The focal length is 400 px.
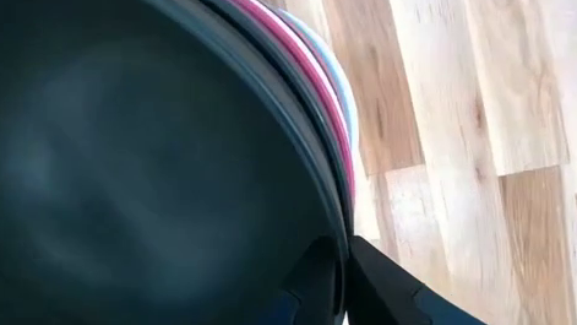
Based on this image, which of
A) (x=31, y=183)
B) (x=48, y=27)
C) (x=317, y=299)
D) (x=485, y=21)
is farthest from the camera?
(x=485, y=21)

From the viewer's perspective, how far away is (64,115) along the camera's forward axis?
0.14 metres

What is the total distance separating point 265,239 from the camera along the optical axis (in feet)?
0.44

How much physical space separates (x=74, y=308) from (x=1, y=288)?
0.082 ft

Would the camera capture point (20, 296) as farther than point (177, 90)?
Yes

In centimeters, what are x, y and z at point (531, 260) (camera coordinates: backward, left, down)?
(-26.6, -16.9, 6.8)

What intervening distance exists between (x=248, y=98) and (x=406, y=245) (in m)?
0.22

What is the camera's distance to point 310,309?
6.4 centimetres

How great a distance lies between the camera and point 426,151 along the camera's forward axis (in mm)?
278

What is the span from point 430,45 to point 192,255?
0.21m

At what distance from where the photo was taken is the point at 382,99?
28.2cm

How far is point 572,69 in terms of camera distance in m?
0.24

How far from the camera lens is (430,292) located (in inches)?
2.78

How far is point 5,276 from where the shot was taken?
14.6 cm

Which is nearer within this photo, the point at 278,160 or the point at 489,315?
the point at 278,160

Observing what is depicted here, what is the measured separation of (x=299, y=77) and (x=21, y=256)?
0.12m

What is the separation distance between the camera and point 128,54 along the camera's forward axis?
123 mm

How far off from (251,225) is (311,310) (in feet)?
0.24

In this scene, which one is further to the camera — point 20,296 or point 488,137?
point 488,137

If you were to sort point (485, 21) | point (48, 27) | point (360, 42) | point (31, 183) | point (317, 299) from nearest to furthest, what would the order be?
point (317, 299), point (48, 27), point (31, 183), point (485, 21), point (360, 42)

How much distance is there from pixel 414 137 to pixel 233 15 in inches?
8.40

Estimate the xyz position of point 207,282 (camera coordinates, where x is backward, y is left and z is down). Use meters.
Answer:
(-0.144, 0.029, 0.044)

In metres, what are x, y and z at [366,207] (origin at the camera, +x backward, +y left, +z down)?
(-0.299, -0.060, 0.035)
